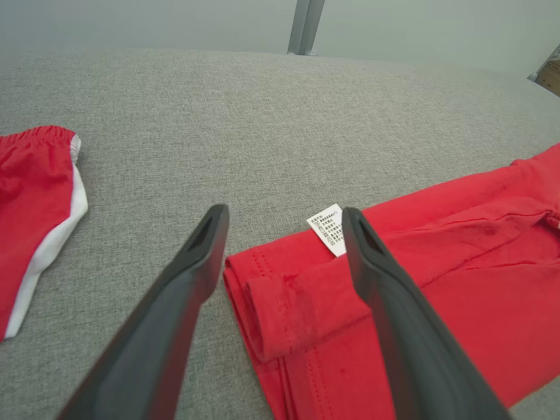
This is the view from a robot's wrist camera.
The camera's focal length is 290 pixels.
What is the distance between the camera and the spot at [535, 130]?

Around 331 millimetres.

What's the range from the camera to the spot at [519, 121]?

Around 338 millimetres.

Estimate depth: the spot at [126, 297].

Around 137 millimetres.

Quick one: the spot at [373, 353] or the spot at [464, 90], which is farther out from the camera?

The spot at [464, 90].

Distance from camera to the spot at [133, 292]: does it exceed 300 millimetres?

Nope.

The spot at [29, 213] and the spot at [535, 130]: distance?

Around 488 millimetres.

